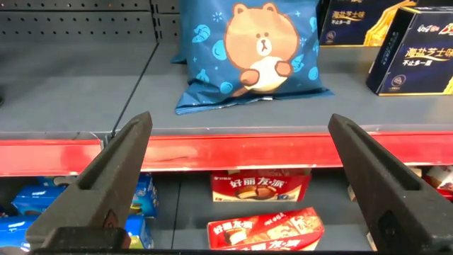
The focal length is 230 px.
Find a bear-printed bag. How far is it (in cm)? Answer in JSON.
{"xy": [250, 42], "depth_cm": 27.1}
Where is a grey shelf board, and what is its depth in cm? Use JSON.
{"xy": [381, 112], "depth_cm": 29.8}
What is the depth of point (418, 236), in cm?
6.4
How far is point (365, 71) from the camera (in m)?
0.405
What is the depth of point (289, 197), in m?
0.667
